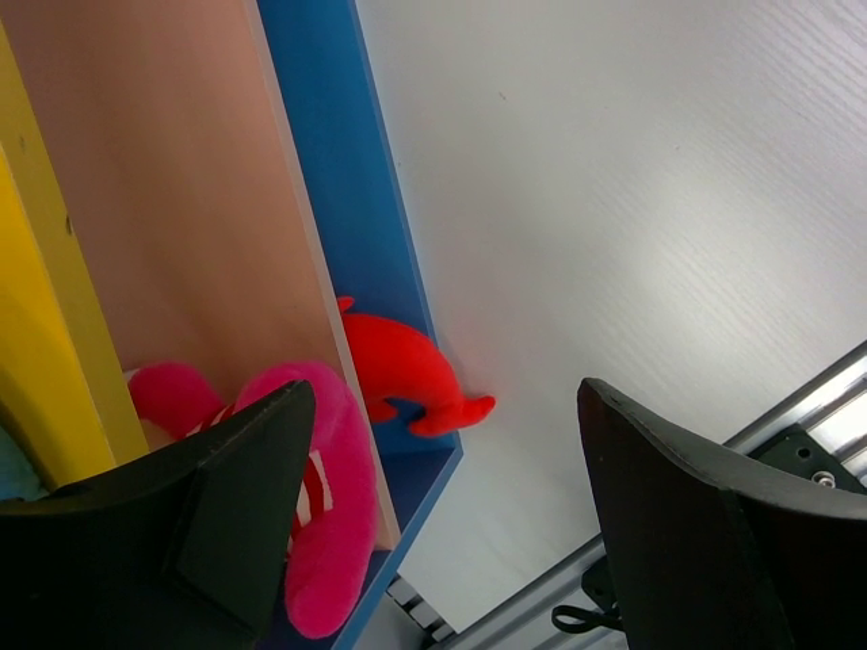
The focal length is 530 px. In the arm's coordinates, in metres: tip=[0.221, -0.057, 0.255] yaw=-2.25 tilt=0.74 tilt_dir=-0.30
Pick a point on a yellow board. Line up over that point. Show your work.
Yellow board: at (68, 409)
Spot straight below the gripper: (557, 289)
Offset right in the picture: about -0.099 m
Offset up in the picture: about -0.004 m
Picture right, in the arm's axes = (cos(yaw), sin(yaw)) = (cos(-2.25), sin(-2.25)) = (-0.628, -0.778)
Picture up, in the arm's axes = (-sin(yaw), cos(yaw)) = (0.778, -0.628)
Move = offset right * picture right + offset up * picture up = -0.099 * (-0.628, -0.778) + (-0.004) * (0.778, -0.628) = (0.059, 0.080) m
New position = tip + move = (0.221, -0.057) + (0.059, 0.080) = (0.280, 0.023) m
Distance to move = sqrt(0.059^2 + 0.080^2) = 0.099 m
Already lined up (within 0.02 m)? 0.099 >= 0.02, so no
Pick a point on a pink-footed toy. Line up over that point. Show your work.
Pink-footed toy: at (335, 513)
Spot straight below the gripper: (557, 289)
Offset right in the picture: about -0.065 m
Offset up in the picture: about -0.076 m
Picture right, in the arm's axes = (cos(yaw), sin(yaw)) = (cos(-2.25), sin(-2.25)) = (-0.628, -0.778)
Picture up, in the arm's axes = (-sin(yaw), cos(yaw)) = (0.778, -0.628)
Move = offset right * picture right + offset up * picture up = -0.065 * (-0.628, -0.778) + (-0.076) * (0.778, -0.628) = (-0.018, 0.098) m
New position = tip + move = (0.221, -0.057) + (-0.018, 0.098) = (0.203, 0.041) m
Distance to move = sqrt((-0.018)^2 + 0.098^2) = 0.100 m
Already lined up (within 0.02 m)? 0.100 >= 0.02, so no
